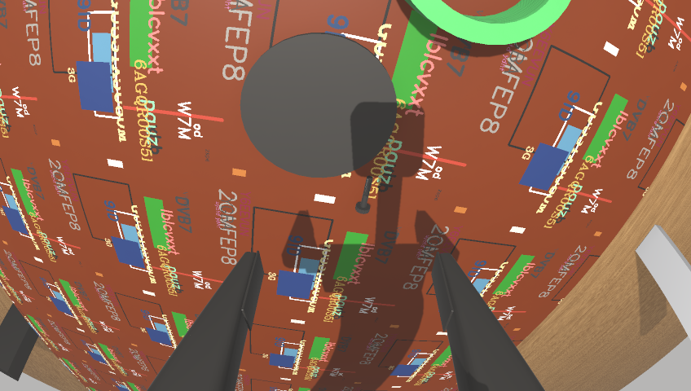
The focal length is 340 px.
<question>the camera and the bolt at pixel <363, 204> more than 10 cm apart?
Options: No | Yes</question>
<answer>Yes</answer>
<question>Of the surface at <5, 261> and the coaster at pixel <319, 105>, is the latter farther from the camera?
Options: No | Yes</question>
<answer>No</answer>
